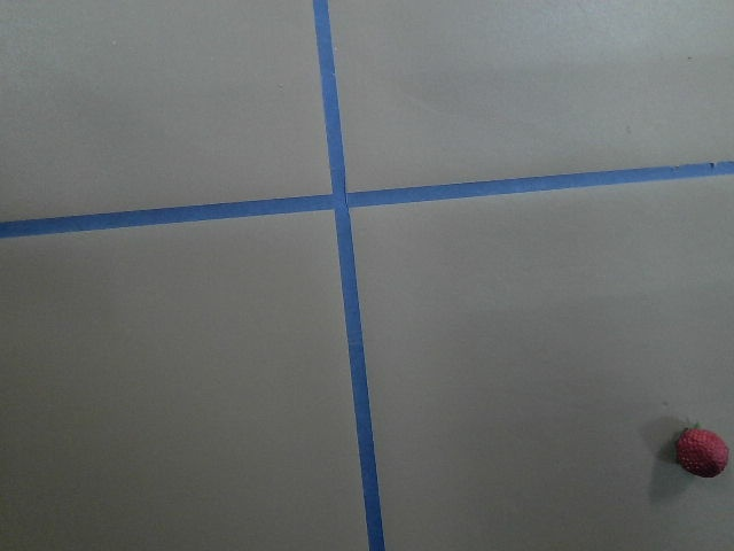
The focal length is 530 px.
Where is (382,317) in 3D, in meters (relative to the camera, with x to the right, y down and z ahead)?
(0.010, 0.025, 0.345)

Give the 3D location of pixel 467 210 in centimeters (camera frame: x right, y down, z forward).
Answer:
(6.6, -4.5, 35.4)

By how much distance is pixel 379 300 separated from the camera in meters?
0.346

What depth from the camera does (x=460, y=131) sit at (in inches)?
14.04

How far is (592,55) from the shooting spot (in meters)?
0.369

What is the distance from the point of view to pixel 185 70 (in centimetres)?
34.1

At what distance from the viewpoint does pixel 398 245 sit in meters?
0.348

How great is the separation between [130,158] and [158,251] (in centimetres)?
6.1

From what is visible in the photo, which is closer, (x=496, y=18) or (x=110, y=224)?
(x=110, y=224)

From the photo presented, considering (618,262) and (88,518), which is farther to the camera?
(618,262)

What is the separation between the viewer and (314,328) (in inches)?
13.41

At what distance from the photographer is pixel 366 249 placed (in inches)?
13.64

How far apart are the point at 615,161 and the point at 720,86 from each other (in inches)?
3.89

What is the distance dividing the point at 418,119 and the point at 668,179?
17.9 centimetres

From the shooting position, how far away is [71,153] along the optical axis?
13.06 inches

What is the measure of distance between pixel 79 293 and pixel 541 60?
33.8 centimetres

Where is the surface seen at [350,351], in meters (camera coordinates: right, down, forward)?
(-0.011, 0.047, 0.342)

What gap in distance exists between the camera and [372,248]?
0.347 meters

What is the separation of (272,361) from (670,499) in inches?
11.12

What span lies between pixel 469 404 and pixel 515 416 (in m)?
0.032
